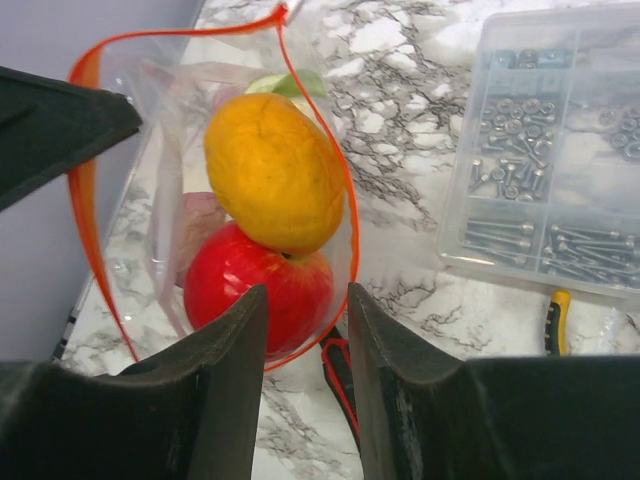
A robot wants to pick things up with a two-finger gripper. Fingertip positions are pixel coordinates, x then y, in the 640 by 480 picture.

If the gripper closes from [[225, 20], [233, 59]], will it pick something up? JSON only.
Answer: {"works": true}

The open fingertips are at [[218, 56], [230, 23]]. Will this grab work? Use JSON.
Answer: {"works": true}

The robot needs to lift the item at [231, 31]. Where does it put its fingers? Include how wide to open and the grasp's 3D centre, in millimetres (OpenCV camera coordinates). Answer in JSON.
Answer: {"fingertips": [[218, 59], [244, 19]], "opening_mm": 57, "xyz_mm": [-110, -246, 472]}

